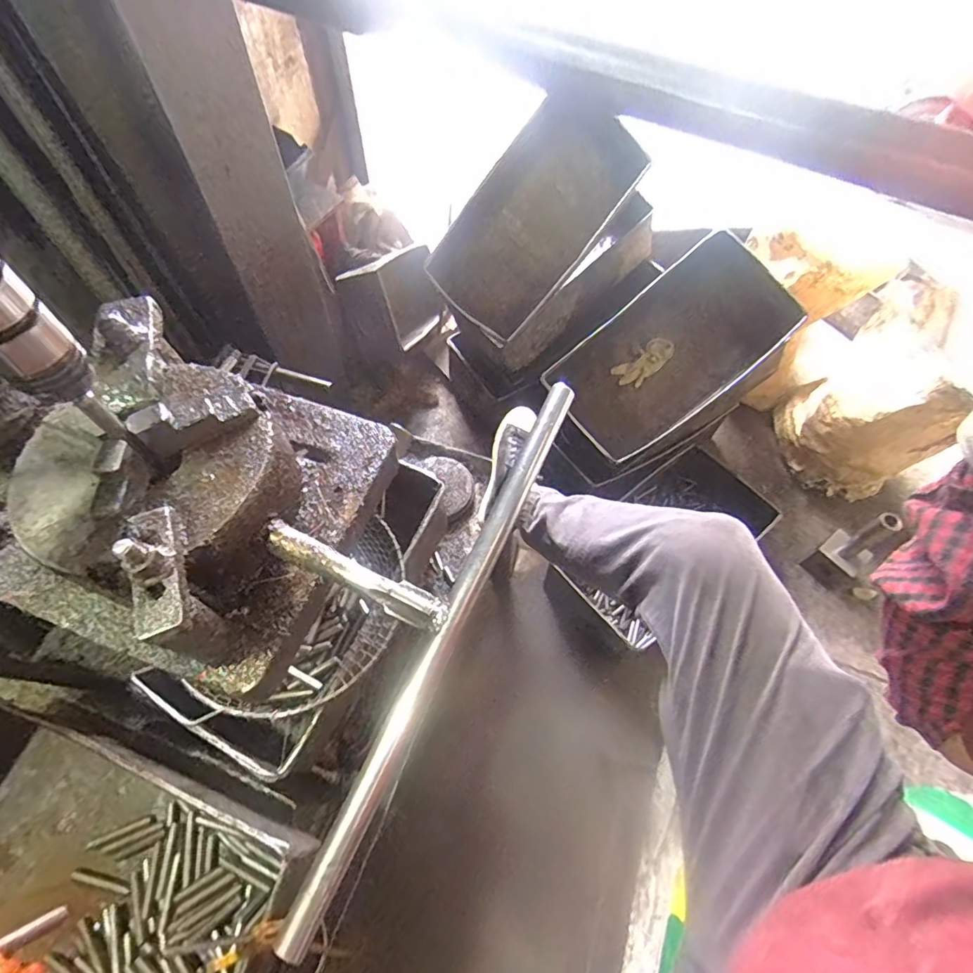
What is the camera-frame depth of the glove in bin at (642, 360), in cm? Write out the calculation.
Edges: (617, 384), (671, 341)
Physical size across the view ≈ 19.9 cm
Size in pixels = √((671 − 617)² + (384 − 341)²) = 69 px
Focal length ≈ 510 px
Depth = focal length × physical size / size in pixels = 510 × 19.9 / 69 = 147.1 cm
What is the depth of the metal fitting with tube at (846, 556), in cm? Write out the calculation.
Edges: (822, 585), (897, 514)
Physical size across the view ≈ 27.0 cm
Size in pixels = √((897 − 822)² + (585 − 514)²) = 103 px
Depth = focal length × physical size / size in pixels = 510 × 27.0 / 103 = 133.7 cm
